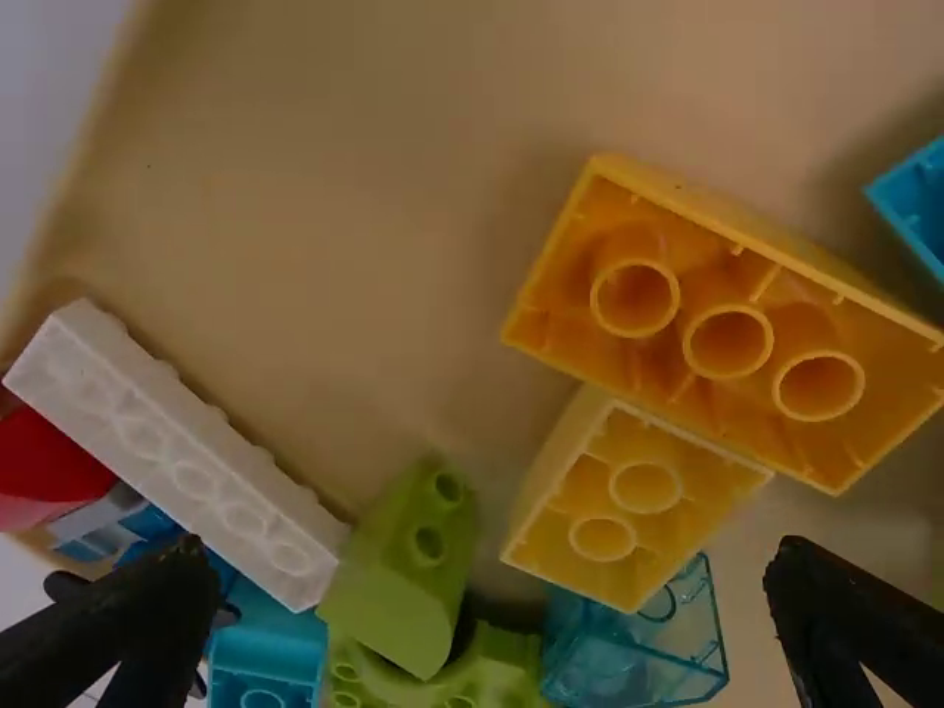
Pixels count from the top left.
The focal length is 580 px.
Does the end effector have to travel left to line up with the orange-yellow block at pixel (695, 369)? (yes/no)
No.
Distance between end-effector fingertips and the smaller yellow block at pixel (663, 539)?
0.040 meters.
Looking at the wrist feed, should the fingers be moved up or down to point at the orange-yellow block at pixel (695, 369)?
Up.
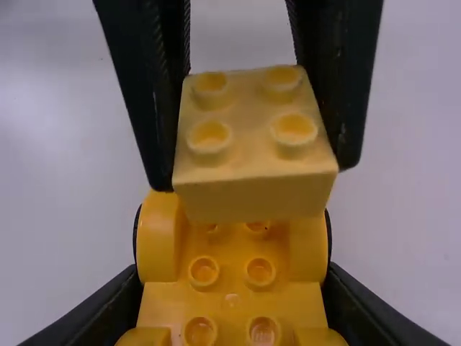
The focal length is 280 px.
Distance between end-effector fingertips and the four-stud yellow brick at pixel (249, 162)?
0.054 meters.
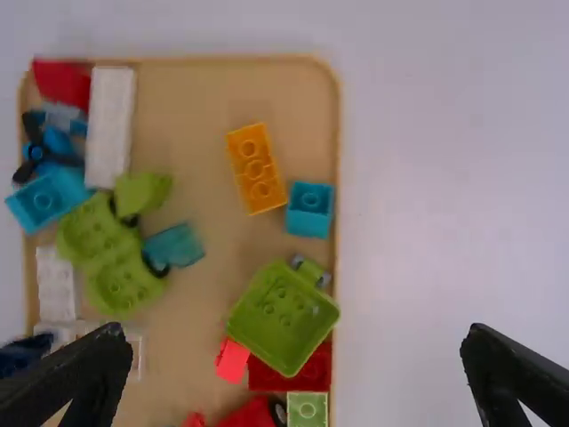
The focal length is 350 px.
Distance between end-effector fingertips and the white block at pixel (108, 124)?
0.259 meters.
